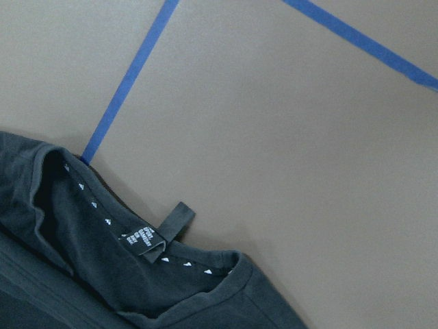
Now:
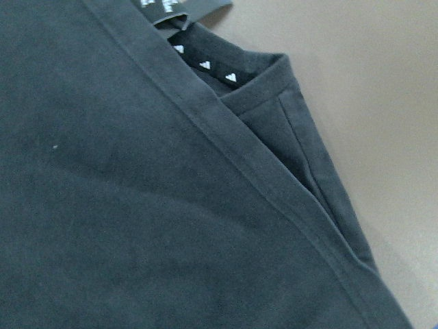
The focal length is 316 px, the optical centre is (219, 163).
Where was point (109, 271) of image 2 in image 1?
out of view
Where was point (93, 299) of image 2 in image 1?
out of view
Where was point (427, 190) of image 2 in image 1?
out of view
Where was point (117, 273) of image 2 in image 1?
out of view
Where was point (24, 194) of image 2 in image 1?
out of view
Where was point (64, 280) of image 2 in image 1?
out of view
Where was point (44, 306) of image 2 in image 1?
out of view
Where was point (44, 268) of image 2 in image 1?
out of view
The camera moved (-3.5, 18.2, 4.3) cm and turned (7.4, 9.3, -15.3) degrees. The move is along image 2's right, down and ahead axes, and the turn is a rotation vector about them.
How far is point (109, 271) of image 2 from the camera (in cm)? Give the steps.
Same point in image 1: out of view, so can't triangulate
Depth by eye ≈ 19.5 cm
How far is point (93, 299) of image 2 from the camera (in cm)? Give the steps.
Same point in image 1: out of view, so can't triangulate
Depth by eye ≈ 19.2 cm
